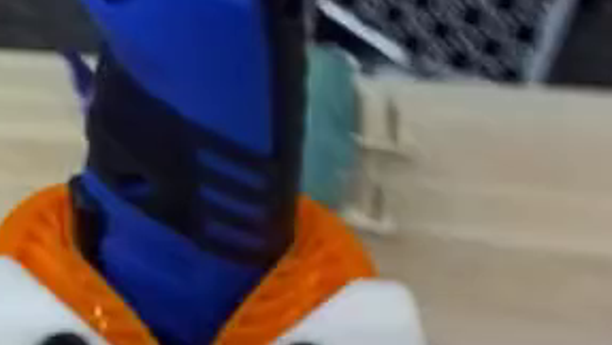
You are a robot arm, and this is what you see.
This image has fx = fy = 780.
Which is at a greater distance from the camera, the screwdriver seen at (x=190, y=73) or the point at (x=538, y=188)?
the point at (x=538, y=188)
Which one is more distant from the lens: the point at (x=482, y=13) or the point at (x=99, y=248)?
the point at (x=482, y=13)
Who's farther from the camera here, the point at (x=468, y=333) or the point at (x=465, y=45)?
the point at (x=465, y=45)
